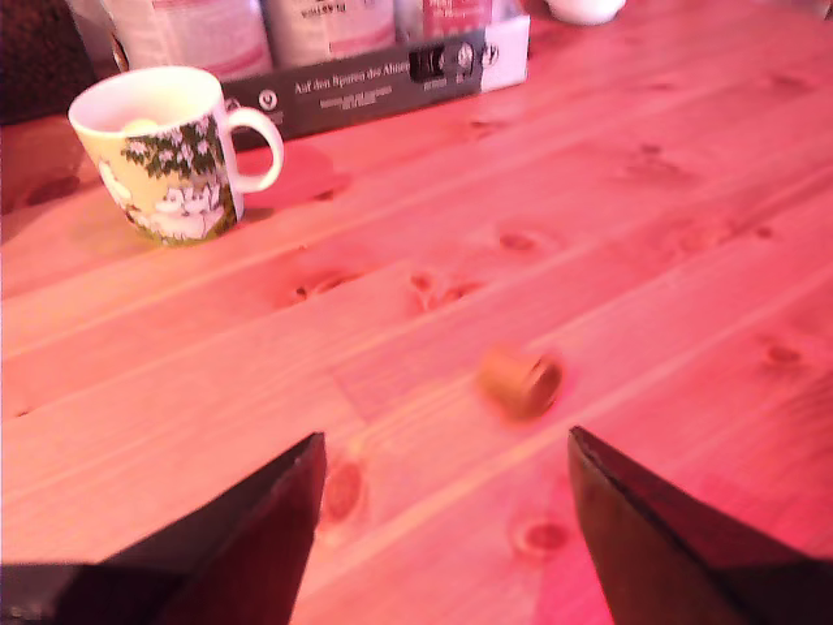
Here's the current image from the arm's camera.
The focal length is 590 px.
For the cup seen at [163, 154], the width is 9.3 cm.
From where the picture was taken, the cup seen at [163, 154] is about 31.6 cm away.
The span of the brown coffee capsule seen at [521, 380] from edge to edge is 3.8 cm.
Looking through the camera, the brown coffee capsule seen at [521, 380] is about 28.4 cm away.
distance from the cup seen at [163, 154] to the brown coffee capsule seen at [521, 380] is roughly 22.3 cm
